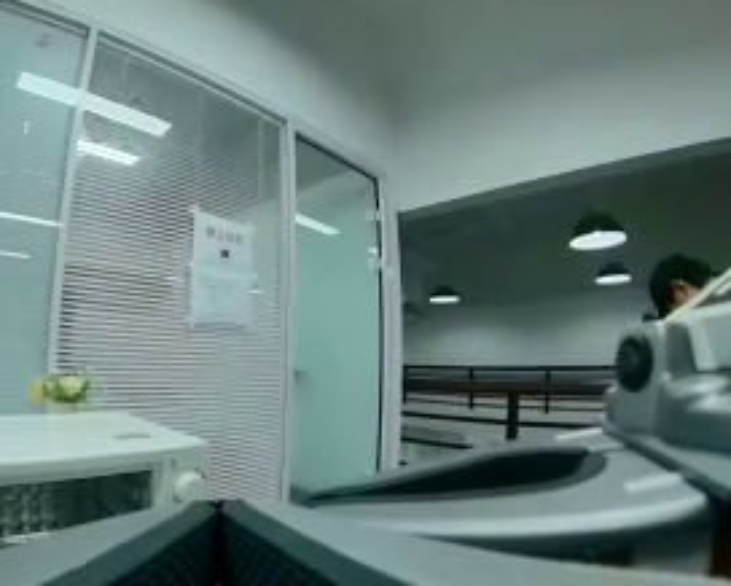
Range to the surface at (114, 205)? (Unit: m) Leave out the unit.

1.207

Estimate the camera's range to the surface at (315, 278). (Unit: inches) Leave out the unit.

87.5

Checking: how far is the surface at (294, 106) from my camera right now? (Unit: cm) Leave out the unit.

211.4

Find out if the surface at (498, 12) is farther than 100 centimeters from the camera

yes

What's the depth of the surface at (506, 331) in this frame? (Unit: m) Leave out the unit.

4.561

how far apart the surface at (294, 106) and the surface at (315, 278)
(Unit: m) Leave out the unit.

0.954

